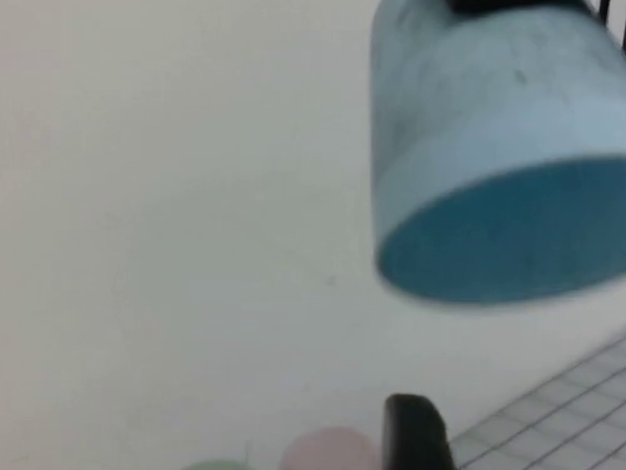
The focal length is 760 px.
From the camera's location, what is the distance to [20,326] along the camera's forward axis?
0.410 meters

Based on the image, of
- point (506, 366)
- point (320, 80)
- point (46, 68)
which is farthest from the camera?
point (506, 366)

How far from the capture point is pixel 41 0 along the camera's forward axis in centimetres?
37.7

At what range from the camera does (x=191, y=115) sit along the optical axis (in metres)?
0.446

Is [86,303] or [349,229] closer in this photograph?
[86,303]

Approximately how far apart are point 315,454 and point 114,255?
0.518 ft

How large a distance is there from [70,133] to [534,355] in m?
0.493

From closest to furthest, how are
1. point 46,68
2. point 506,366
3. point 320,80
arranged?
1. point 46,68
2. point 320,80
3. point 506,366

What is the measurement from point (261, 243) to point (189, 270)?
5.7 centimetres

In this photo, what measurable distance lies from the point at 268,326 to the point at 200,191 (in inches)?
4.35

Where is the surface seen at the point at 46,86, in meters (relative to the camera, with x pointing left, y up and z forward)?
(0.135, 0.075, 0.386)

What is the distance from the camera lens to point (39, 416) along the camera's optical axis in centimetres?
43.7

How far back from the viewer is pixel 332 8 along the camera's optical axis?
0.501 meters

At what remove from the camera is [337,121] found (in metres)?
0.519

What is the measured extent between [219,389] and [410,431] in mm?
418

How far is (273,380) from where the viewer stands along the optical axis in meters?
0.526

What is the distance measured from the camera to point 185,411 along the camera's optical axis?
1.620 feet

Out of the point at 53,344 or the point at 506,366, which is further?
the point at 506,366

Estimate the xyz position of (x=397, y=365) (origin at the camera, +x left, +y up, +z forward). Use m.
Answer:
(-0.067, -0.104, 0.603)

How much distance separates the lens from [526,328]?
70.4 cm

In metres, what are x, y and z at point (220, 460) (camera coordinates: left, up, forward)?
(0.053, -0.128, 0.428)

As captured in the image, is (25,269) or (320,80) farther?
(320,80)

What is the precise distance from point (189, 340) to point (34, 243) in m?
0.119
